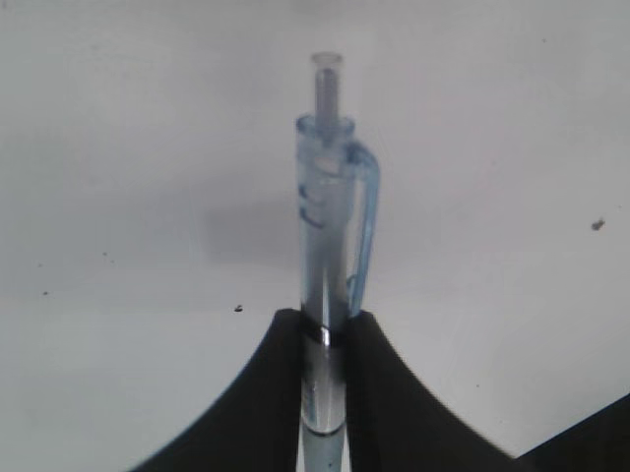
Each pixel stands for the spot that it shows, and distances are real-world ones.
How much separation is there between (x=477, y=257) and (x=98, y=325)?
13.6cm

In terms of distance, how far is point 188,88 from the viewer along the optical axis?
0.14 meters

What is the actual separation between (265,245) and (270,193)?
1.9 centimetres

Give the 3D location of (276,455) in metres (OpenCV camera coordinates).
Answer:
(-0.005, 0.031, 0.064)

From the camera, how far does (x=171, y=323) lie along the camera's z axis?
0.17 m

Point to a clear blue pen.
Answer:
(327, 285)

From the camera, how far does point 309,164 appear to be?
0.15 m

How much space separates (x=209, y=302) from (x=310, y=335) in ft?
0.23

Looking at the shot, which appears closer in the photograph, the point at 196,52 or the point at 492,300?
the point at 196,52

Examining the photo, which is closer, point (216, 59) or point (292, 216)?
point (216, 59)

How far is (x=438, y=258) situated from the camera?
6.73 inches

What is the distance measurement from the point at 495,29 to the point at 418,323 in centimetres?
10.4

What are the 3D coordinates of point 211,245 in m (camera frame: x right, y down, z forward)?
(-0.035, 0.008, 0.161)

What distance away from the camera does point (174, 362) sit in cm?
18.2

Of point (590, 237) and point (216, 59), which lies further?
point (590, 237)

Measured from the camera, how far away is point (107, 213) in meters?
0.15

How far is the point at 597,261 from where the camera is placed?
0.18 meters

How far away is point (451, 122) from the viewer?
0.491 feet
